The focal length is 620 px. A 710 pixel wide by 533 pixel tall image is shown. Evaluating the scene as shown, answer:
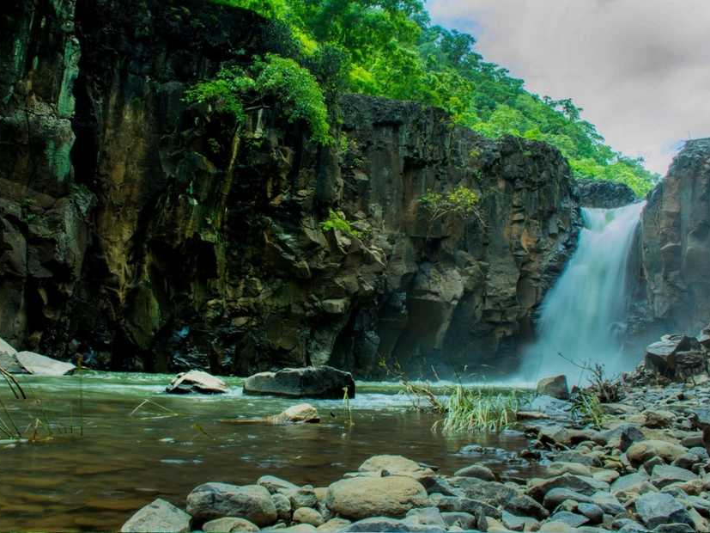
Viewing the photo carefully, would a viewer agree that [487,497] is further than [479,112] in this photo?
No

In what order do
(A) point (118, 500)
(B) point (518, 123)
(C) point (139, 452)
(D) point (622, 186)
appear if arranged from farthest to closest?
1. (B) point (518, 123)
2. (D) point (622, 186)
3. (C) point (139, 452)
4. (A) point (118, 500)

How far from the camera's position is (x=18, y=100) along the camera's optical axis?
52.0 feet

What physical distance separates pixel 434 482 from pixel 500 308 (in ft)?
74.6

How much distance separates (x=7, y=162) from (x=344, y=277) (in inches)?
417

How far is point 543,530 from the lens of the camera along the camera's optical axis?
3370mm

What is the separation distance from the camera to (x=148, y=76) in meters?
19.0

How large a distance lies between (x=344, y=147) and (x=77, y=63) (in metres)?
9.26

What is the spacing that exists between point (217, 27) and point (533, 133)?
2014cm

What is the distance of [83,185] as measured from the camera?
706 inches

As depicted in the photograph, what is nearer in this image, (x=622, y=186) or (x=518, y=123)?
(x=622, y=186)

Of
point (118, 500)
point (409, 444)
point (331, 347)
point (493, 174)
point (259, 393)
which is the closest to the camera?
point (118, 500)

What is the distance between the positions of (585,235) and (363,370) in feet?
42.1

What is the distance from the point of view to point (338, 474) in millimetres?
4851

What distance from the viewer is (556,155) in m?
27.9

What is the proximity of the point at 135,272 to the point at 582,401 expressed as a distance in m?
13.8

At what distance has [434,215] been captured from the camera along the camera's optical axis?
24174 millimetres

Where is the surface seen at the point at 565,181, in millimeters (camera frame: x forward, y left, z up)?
(28587, -9660, 3885)

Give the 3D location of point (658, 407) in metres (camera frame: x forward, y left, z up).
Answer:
(10.62, -5.17, -2.39)

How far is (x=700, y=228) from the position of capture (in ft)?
78.2

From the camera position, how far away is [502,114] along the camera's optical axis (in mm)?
39005

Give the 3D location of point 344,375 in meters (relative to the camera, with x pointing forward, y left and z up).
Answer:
(12.01, 0.20, -2.10)
